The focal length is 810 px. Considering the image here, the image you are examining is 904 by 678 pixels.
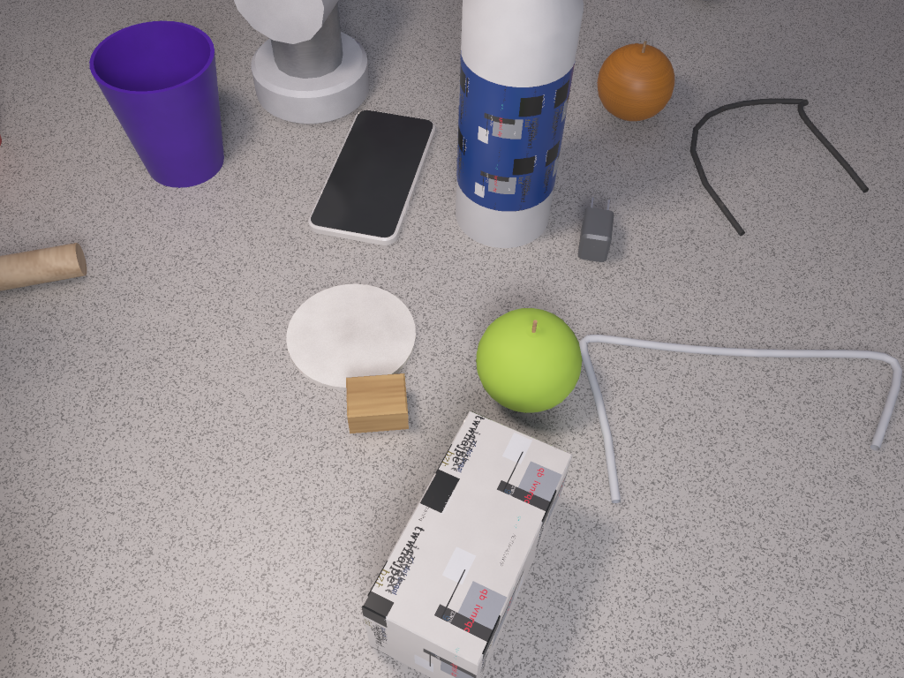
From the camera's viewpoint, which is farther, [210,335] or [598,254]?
[598,254]

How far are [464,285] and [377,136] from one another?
0.18 meters

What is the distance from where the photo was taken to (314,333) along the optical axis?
580 mm

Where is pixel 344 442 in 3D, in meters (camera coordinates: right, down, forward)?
(-0.070, 0.068, 0.533)

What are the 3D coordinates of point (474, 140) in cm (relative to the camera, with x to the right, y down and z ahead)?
(1.6, -13.8, 56.6)

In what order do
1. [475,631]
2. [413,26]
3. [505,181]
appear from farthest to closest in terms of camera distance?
1. [413,26]
2. [505,181]
3. [475,631]

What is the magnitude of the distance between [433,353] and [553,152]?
0.544 ft

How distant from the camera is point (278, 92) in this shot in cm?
69.5

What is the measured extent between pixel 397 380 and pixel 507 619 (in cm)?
16.5

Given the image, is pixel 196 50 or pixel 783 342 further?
pixel 196 50

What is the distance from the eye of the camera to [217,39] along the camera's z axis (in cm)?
79.2

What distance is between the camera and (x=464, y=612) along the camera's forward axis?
40.0 cm

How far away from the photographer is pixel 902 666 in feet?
1.50

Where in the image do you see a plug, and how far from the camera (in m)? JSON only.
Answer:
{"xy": [596, 234], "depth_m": 0.610}

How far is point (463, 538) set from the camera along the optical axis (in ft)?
1.39

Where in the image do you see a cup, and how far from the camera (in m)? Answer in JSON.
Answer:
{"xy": [169, 115], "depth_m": 0.601}

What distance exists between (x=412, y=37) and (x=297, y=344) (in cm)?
38.3

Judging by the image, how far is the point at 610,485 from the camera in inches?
20.25

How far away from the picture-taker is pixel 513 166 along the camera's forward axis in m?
0.57
